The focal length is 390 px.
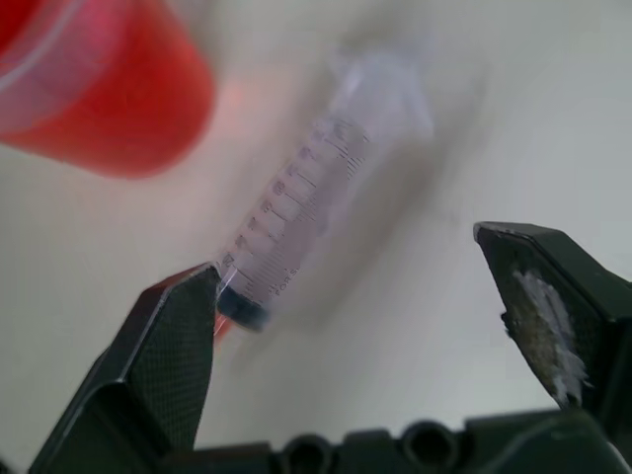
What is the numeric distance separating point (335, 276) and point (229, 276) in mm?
46

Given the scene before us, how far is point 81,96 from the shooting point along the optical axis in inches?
5.41

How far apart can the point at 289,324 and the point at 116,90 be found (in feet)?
0.381

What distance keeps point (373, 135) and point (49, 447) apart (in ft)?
0.532

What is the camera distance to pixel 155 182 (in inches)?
7.34

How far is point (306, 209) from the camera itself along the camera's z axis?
170 mm

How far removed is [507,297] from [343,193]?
0.099 m

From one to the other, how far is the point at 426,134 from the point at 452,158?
0.68 inches

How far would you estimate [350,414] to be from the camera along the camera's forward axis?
6.64 inches

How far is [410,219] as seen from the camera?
7.15 inches

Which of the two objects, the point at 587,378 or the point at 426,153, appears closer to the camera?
the point at 587,378

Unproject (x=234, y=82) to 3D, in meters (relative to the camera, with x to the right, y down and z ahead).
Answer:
(-0.037, -0.076, 0.193)

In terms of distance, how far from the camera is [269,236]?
0.549 feet

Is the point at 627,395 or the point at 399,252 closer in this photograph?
the point at 627,395

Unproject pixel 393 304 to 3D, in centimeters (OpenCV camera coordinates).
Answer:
(3.8, 3.1, 17.7)

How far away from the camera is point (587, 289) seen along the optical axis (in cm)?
6.3

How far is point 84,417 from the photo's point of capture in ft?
0.186

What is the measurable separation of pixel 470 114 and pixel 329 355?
0.134m

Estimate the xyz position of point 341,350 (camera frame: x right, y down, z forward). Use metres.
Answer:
(0.014, 0.050, 0.173)

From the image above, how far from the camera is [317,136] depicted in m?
0.175
